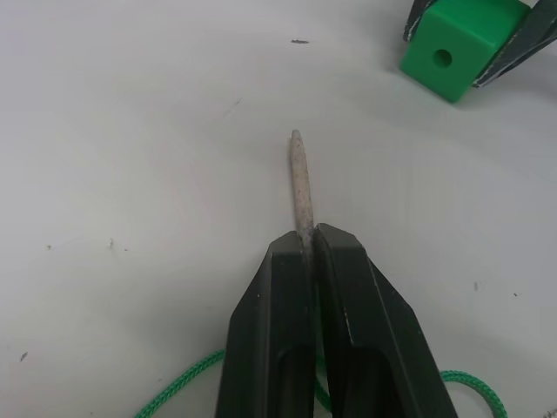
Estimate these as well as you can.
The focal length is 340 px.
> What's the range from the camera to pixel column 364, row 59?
15.0 cm
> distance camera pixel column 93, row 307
9.3 cm
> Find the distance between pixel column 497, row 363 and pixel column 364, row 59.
12.4 cm
